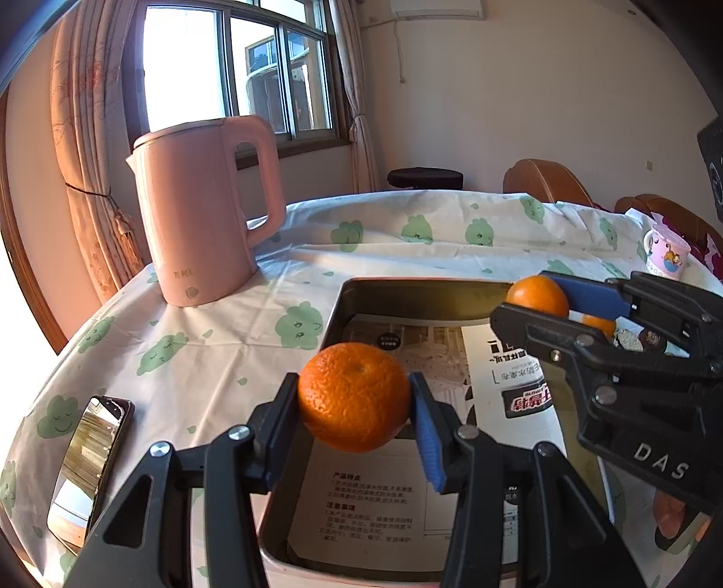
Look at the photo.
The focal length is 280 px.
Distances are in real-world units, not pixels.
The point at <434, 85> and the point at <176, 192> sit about 247.2 centimetres from each other.
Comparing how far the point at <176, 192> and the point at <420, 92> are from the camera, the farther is the point at <420, 92>.
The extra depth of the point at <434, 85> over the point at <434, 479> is 163.6 centimetres.
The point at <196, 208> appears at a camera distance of 25.1 centimetres.
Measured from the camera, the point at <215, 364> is 21.3 centimetres away.
